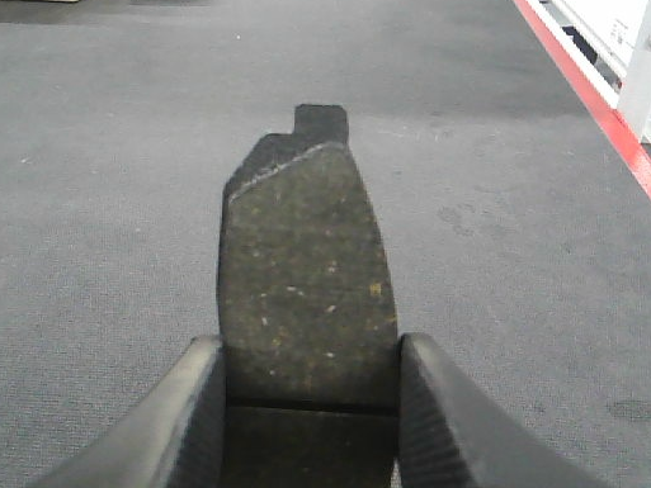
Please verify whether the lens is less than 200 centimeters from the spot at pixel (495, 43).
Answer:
Yes
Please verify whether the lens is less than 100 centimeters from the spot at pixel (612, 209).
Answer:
Yes
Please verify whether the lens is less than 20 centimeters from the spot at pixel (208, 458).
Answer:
Yes
